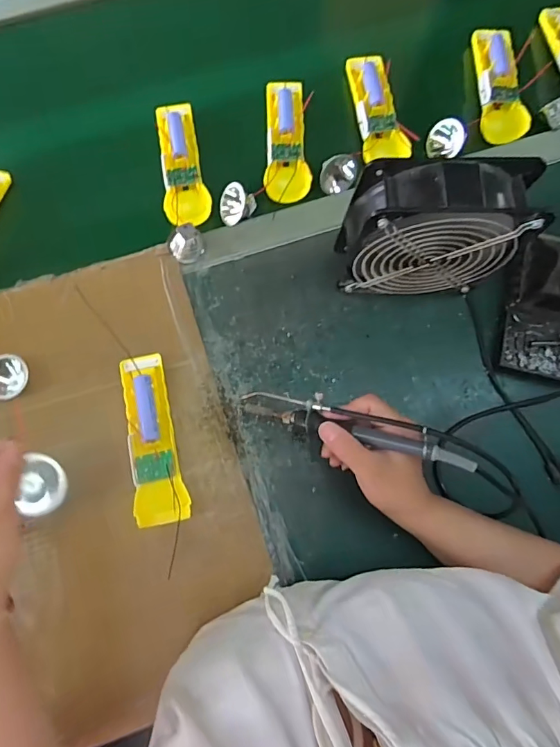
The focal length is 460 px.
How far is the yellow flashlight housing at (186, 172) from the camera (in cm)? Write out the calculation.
Opposite edges: (181, 103), (192, 226)
True size ≈ 14.7 cm
Size in the image = √((192 - 181)² + (226 - 103)²) = 123 px
Distance from the camera = focal length × true size / size in the image = 460 × 14.7 / 123 = 55.0 cm
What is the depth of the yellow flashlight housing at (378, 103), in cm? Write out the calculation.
Opposite edges: (368, 56), (388, 158)
True size ≈ 12.9 cm
Size in the image = √((388 - 368)² + (158 - 56)²) = 104 px
Distance from the camera = focal length × true size / size in the image = 460 × 12.9 / 104 = 57.1 cm
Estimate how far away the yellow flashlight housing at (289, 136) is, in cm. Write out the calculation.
Opposite edges: (287, 81), (287, 204)
True size ≈ 14.8 cm
Size in the image = 204 - 81 = 123 px
Distance from the camera = focal length × true size / size in the image = 460 × 14.8 / 123 = 55.3 cm
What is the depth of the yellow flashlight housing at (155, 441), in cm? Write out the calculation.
Opposite edges: (137, 357), (166, 525)
True size ≈ 16.8 cm
Size in the image = √((166 - 137)² + (525 - 357)²) = 170 px
Distance from the camera = focal length × true size / size in the image = 460 × 16.8 / 170 = 45.5 cm
